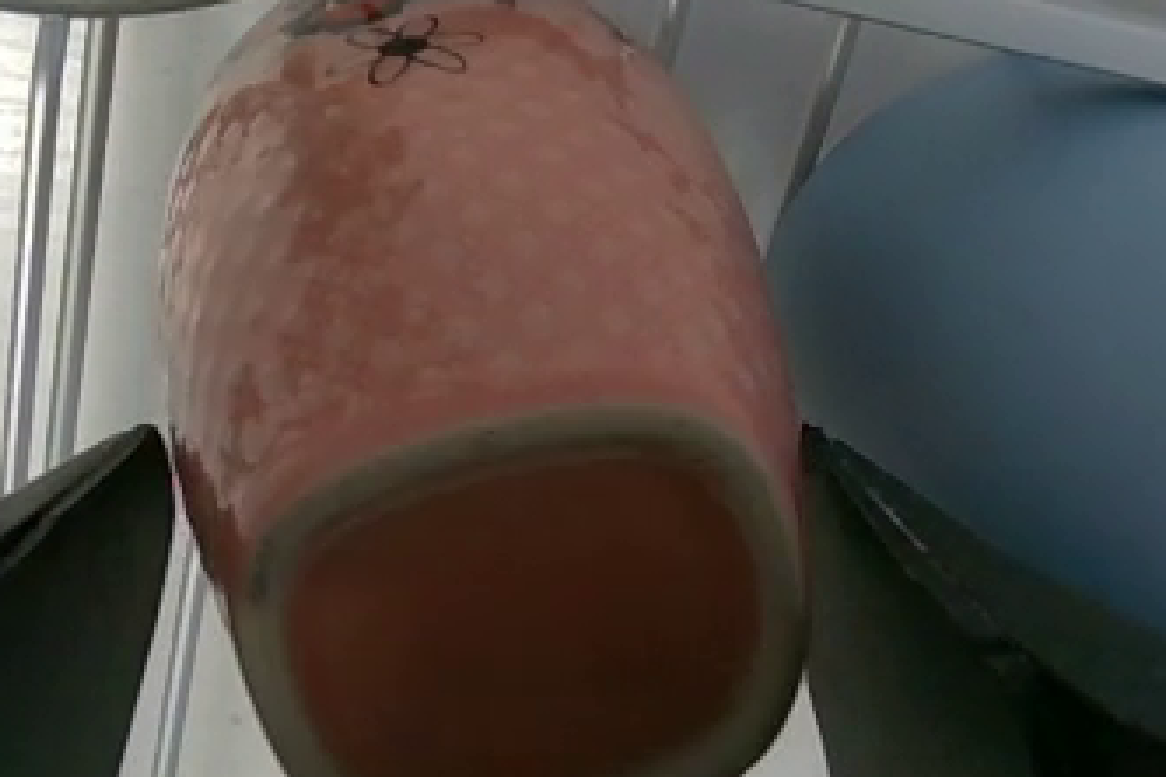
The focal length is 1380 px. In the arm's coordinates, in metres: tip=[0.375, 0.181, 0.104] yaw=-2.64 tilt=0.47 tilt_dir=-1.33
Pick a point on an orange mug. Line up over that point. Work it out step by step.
Orange mug: pixel (481, 400)
Where the gripper would land: (472, 467)
Offset right in the picture: about -0.002 m
Offset up in the picture: about 0.030 m
Picture right, in the arm's axes = (cos(yaw), sin(yaw)) = (cos(-2.64), sin(-2.64)) = (-0.877, -0.481)
Picture up, in the arm's axes = (-sin(yaw), cos(yaw)) = (0.481, -0.877)
Move = offset right * picture right + offset up * picture up = -0.002 * (-0.877, -0.481) + 0.030 * (0.481, -0.877) = (0.016, -0.025) m
New position = tip + move = (0.375, 0.181) + (0.016, -0.025) = (0.391, 0.156) m
Distance to move = sqrt(0.016^2 + (-0.025)^2) = 0.030 m
Lined up already (within 0.02 m)? 0.030 >= 0.02, so no
